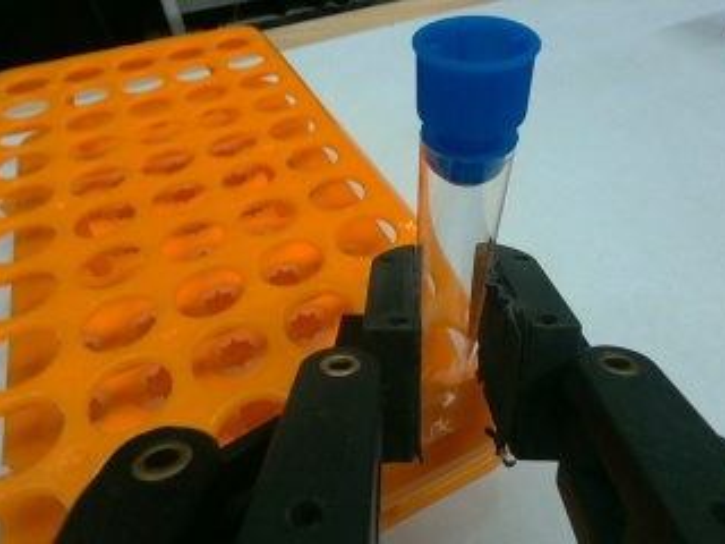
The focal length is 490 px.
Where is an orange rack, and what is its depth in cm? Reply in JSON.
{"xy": [184, 211], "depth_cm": 15.4}
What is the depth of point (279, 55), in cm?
23.1
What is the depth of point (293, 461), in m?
0.055
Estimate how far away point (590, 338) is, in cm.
17.5
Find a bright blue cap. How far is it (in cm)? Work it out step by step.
Location: (479, 51)
Endpoints: (418, 92), (529, 92)
Apparent size = 529 − 418 = 111 px
True size ≈ 1.2 cm
Depth = focal length × true size ÷ apparent size = 490 × 1.2 ÷ 111 = 5.3 cm
